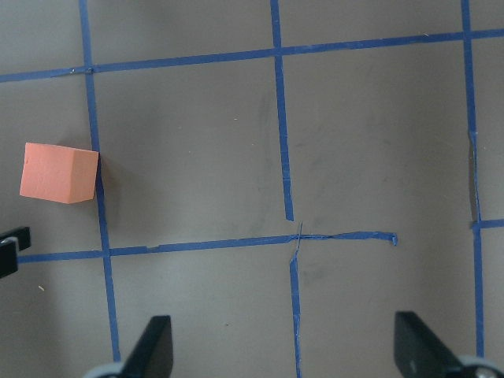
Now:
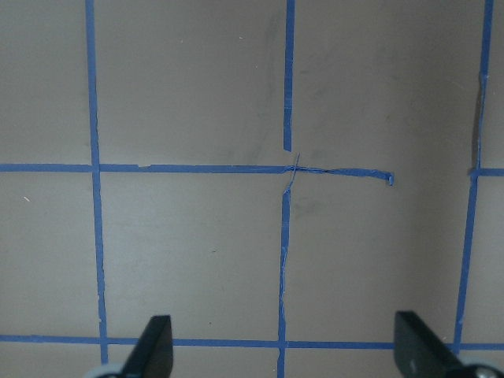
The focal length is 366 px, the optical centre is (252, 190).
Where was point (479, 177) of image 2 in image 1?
[481, 230]
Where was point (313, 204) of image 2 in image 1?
[320, 270]
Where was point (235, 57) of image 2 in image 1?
[231, 137]
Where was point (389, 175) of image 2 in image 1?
[392, 235]
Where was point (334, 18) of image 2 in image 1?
[322, 93]
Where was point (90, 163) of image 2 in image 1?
[100, 248]
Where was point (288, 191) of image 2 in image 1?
[295, 260]
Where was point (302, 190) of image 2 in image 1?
[308, 258]
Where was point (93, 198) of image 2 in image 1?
[105, 282]
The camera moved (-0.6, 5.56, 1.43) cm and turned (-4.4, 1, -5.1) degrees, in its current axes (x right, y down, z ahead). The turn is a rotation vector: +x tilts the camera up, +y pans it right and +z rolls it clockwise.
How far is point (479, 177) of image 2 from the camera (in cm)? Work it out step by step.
Match in image 1: (481, 230)
Lens distortion: small
With the camera's turn undone = (481, 230) rotated by (4.4, -1, 5.1) degrees = (467, 221)
Shift in y = 221 - 177 = 44 px
Pixels from centre = 221 - 190 = 31 px
Depth = (focal length · move down - pixels from centre · move ahead) / shift = (366 · 5.56 - 31 · 1.43) / 44 = (2034.96 - 44.33) / 44 = 1990.63 / 44 = 45.2 cm
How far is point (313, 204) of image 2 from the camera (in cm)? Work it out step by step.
Match in image 1: (320, 270)
Lens distortion: small
With the camera's turn undone = (320, 270) rotated by (4.4, -1, 5.1) degrees = (306, 246)
Shift in y = 246 - 204 = 42 px
Pixels from centre = 246 - 190 = 56 px
Depth = (focal length · move down - pixels from centre · move ahead) / shift = (366 · 5.56 - 56 · 1.43) / 42 = (2034.96 - 80.08) / 42 = 1954.88 / 42 = 46.5 cm
